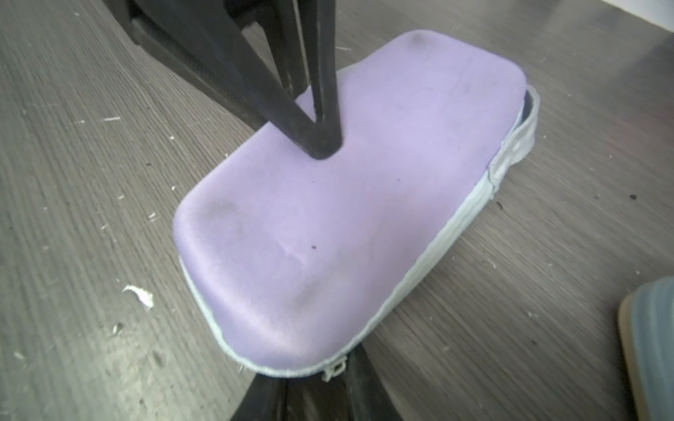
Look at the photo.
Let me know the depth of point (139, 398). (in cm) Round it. 9 cm
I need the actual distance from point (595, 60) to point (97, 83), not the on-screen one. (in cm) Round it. 40 cm
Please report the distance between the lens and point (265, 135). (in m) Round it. 0.11 m
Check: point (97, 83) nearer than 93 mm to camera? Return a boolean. false
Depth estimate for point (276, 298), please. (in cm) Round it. 8 cm
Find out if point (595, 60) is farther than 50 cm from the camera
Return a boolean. false
